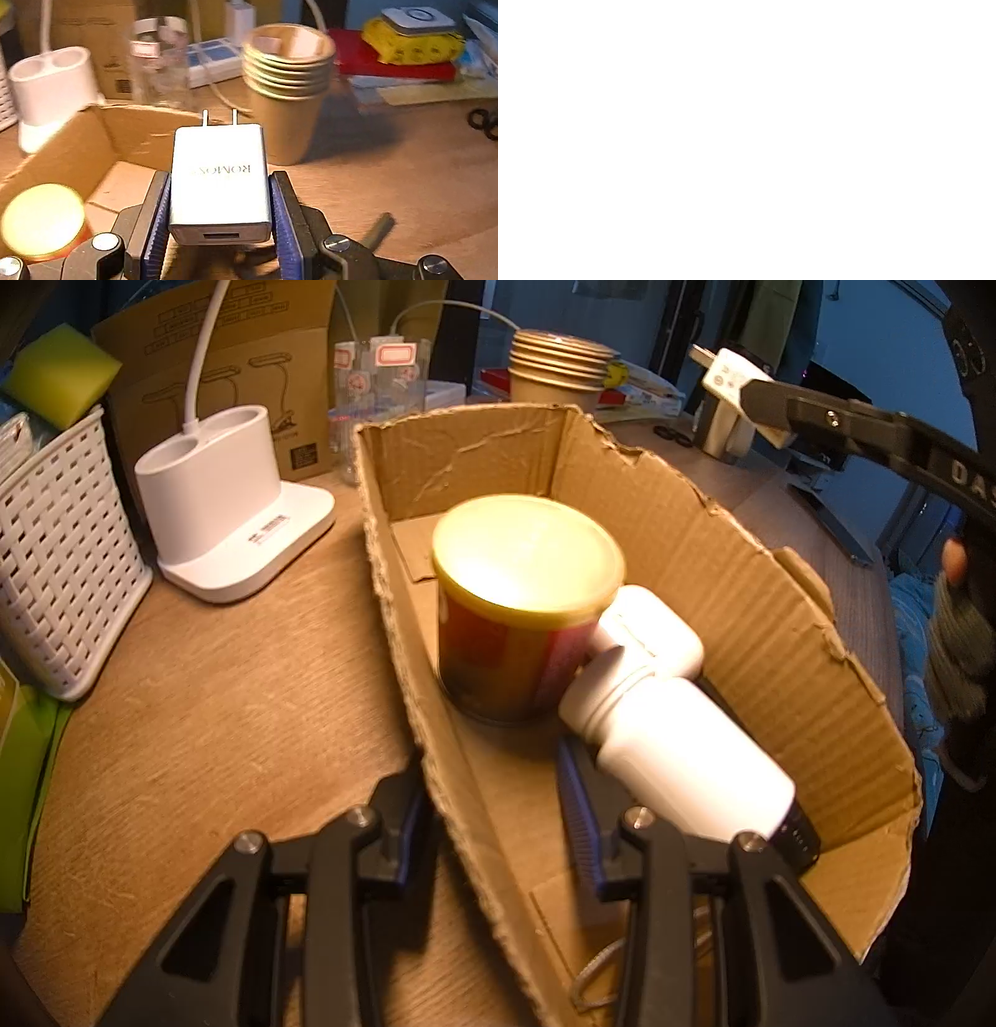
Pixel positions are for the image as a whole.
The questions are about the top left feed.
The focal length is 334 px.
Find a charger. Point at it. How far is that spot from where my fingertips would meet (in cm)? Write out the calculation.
Where the fingertips would meet: at (222, 184), depth ≈ 12.9 cm
Charger: at (219, 187), depth ≈ 10.9 cm
Ahead = object depth - fingertip depth = 10.9 - 12.9 = -2.0 cm
Right of the fingertips ≈ -0.1 cm
Down from the fingertips ≈ -0.5 cm
Distance = √(ahead² + right² + down²) = √((-2.0)² + (-0.1)² + (-0.5)²) = 2.1 cm
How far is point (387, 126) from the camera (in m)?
0.34
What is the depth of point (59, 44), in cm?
35.3
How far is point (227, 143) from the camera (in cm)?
12.1
